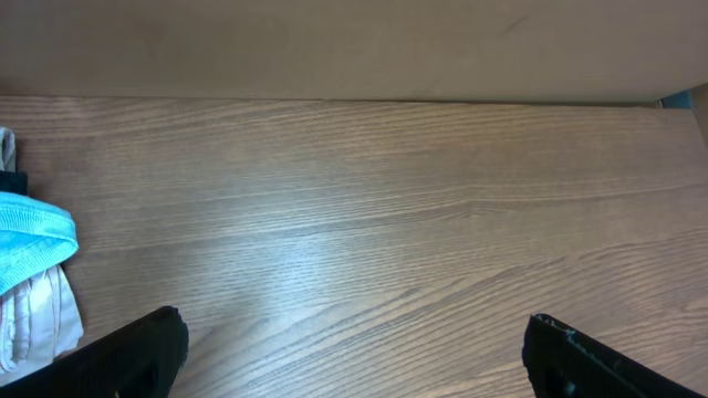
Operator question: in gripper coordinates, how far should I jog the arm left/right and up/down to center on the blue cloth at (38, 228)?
Aligning the claw with the blue cloth at (38, 228) in the tool frame takes 23.6 cm to the left and 6.3 cm down.

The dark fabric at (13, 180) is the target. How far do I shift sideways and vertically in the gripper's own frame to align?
The gripper should go 27.9 cm to the left and 4.2 cm down.

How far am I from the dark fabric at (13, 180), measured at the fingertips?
Estimated at 34.4 cm.

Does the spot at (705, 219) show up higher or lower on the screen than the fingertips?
The spot at (705, 219) is higher in the shot.

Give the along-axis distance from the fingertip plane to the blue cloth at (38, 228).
The blue cloth at (38, 228): 15.7 cm.

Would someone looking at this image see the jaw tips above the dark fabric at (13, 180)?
No.

